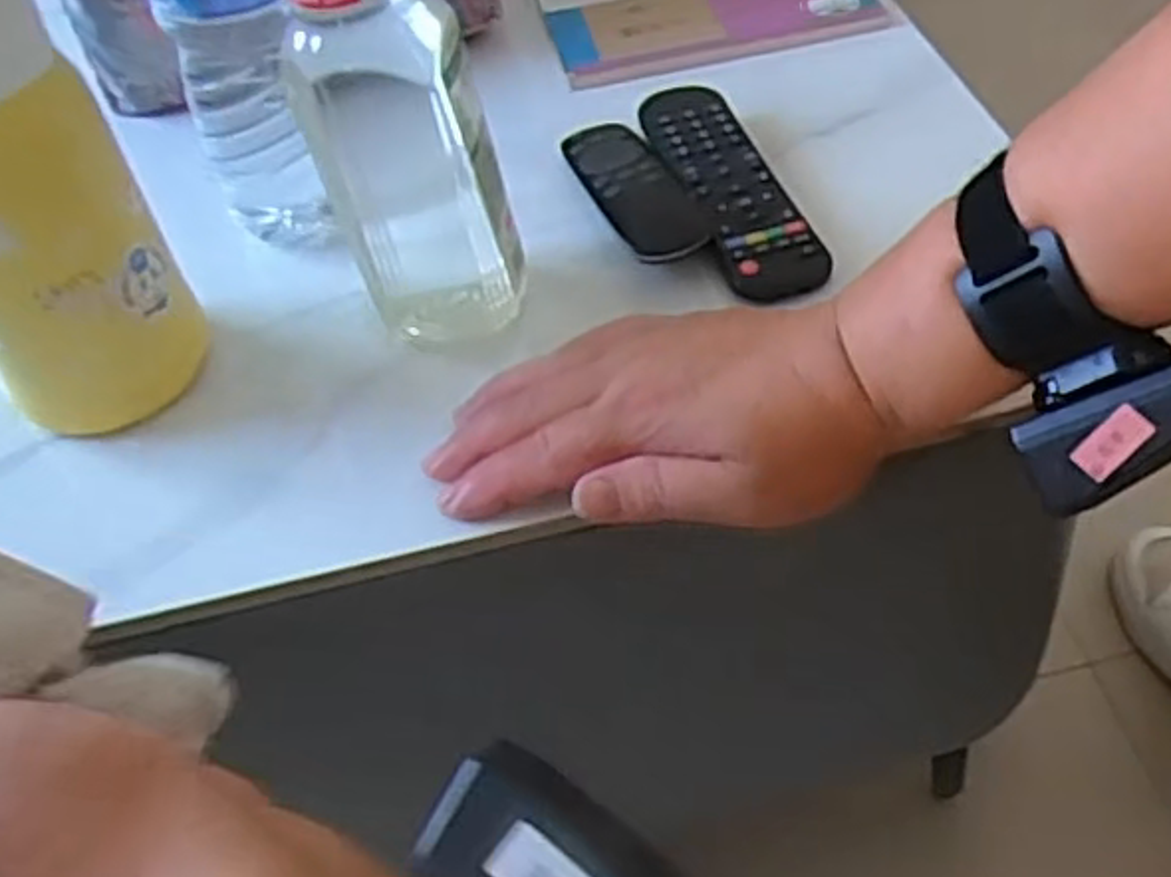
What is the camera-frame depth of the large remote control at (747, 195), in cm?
54.9
